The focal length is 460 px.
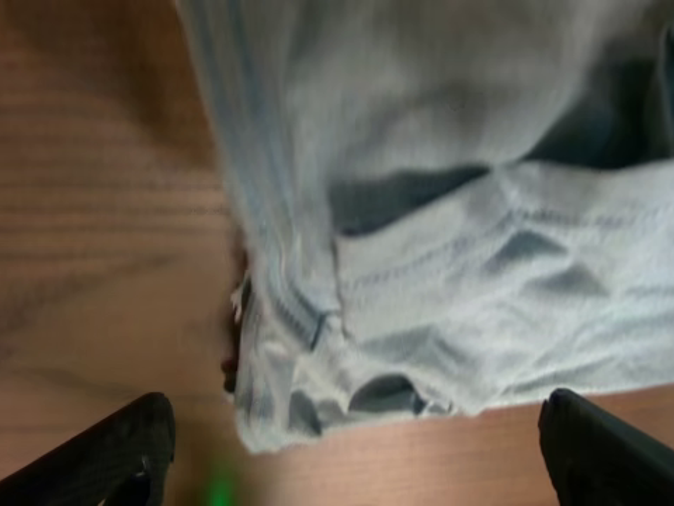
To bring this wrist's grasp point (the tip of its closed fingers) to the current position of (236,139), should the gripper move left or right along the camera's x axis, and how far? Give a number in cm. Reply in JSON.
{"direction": "left", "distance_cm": 3.3}

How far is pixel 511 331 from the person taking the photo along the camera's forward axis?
0.18m

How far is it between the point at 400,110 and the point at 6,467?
21.9 cm

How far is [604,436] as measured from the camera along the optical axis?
7.1 centimetres

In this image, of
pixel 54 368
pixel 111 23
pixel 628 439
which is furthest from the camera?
pixel 54 368

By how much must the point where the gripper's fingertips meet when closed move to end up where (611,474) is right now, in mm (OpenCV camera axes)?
(40, 1, -26)

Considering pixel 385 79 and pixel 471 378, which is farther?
pixel 471 378

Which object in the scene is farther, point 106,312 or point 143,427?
point 106,312

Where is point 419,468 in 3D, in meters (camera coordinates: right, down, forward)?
(0.043, 0.111, 0.233)

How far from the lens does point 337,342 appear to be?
0.17 meters

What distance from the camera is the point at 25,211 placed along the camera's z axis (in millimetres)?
144

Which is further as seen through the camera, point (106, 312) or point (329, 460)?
point (329, 460)

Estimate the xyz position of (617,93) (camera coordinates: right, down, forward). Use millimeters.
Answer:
(90, -51, 142)

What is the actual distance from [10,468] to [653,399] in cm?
30.6

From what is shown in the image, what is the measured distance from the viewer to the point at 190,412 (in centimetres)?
19.5

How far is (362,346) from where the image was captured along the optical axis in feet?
0.57

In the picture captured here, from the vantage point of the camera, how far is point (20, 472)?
0.06 meters

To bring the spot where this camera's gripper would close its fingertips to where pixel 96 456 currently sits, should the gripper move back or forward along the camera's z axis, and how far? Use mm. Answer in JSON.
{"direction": "back", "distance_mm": 25}

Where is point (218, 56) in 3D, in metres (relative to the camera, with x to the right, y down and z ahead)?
(-0.032, -0.054, 0.126)

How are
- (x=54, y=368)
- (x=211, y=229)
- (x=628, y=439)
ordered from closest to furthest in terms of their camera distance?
(x=628, y=439) < (x=211, y=229) < (x=54, y=368)

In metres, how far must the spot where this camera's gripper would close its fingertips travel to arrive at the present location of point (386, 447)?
0.14

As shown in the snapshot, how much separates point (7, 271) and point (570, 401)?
0.17 meters

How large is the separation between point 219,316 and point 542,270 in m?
0.12

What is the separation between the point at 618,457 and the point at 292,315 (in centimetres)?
11.4

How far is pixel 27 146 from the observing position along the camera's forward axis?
0.440ft

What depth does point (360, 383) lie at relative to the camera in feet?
0.61
